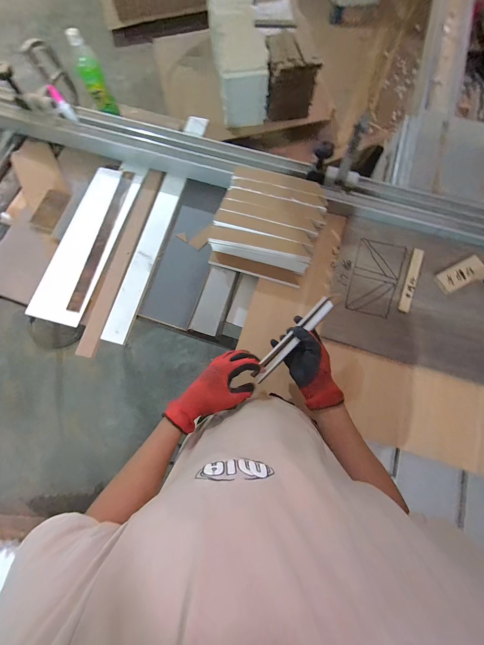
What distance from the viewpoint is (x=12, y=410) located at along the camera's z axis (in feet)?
4.671

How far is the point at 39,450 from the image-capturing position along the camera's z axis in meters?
1.400

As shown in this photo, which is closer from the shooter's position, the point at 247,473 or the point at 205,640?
the point at 205,640

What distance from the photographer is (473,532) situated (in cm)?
49.6

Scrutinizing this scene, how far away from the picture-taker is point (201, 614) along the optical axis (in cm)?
13.0

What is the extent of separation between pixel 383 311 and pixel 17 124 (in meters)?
1.217

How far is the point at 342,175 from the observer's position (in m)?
0.619

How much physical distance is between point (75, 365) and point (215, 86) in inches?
91.54

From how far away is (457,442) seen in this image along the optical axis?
0.553m

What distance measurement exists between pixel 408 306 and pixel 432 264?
5.21 inches

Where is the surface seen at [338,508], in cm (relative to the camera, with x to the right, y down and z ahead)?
(8.7, 16.9, 22.6)

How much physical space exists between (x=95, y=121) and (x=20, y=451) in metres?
1.662

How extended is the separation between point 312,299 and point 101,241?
61.3 centimetres

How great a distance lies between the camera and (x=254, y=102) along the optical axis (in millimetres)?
1611

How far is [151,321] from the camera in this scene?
2.239 ft

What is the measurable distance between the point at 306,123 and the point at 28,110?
1632 millimetres

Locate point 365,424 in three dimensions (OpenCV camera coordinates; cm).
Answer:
(29.3, 24.2, 58.8)

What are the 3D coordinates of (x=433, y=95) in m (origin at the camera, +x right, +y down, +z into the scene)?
(0.777, -0.923, 1.009)

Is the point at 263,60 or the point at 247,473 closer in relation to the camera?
the point at 247,473

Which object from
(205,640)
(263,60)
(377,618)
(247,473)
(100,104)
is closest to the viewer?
(205,640)

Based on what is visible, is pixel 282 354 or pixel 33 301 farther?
pixel 33 301

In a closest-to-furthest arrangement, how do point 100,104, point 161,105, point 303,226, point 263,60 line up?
point 303,226 → point 100,104 → point 263,60 → point 161,105

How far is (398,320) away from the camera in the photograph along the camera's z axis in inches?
23.51
